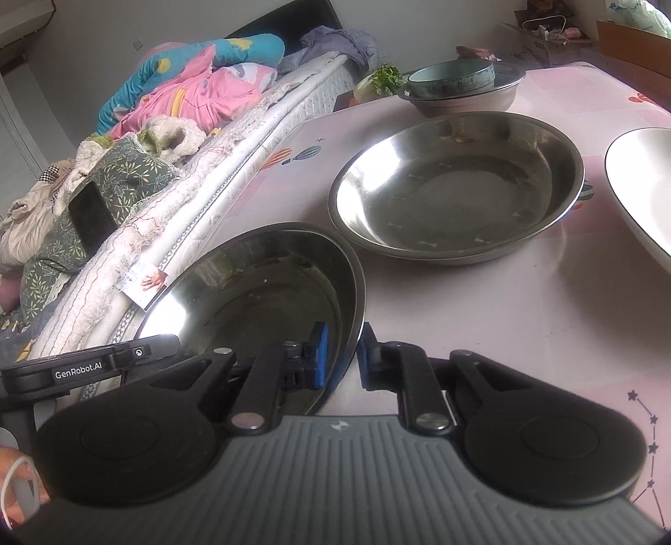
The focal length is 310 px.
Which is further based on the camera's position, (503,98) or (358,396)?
(503,98)

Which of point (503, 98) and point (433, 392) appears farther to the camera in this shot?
point (503, 98)

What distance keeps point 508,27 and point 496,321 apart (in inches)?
76.98

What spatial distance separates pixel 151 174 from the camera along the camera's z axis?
1.540 ft

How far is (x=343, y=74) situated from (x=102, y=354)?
5.006 ft

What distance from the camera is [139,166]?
46.5 centimetres

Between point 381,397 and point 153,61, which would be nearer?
point 381,397

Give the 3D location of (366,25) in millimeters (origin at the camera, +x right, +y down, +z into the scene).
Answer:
(155, -1353, 1475)

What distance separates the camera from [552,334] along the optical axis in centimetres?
13.1

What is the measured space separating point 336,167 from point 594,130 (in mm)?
305

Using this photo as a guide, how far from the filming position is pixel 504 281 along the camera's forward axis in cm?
16.7

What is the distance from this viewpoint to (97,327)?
0.988 ft

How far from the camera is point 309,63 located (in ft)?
3.944

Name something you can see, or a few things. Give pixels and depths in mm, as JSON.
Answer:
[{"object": "steel plate", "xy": [457, 189], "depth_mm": 242}]

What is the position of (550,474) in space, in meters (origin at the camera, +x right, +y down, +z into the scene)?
(0.036, 0.038, 0.035)

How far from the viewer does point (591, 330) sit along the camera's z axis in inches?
4.72

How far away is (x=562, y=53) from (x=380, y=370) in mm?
1723

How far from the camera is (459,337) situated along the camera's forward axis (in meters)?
0.156
